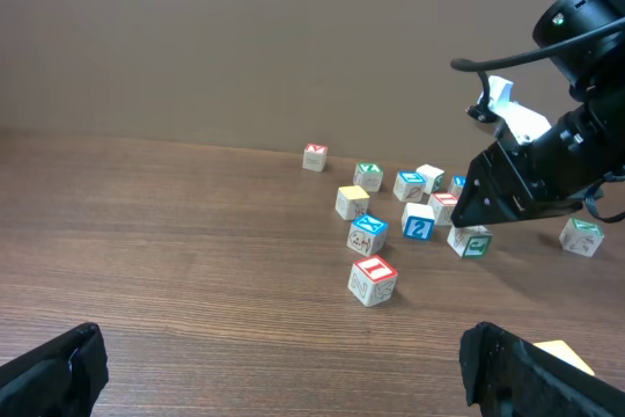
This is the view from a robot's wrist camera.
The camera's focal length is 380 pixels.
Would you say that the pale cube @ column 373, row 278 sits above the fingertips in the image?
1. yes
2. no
1
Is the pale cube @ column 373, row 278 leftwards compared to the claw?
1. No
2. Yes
1
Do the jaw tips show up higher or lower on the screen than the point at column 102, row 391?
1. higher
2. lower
1
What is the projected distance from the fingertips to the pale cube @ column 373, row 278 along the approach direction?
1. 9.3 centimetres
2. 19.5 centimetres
2
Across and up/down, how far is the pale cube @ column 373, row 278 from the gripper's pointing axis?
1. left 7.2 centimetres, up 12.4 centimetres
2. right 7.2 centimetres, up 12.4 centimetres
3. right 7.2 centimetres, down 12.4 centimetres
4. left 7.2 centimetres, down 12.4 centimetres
3
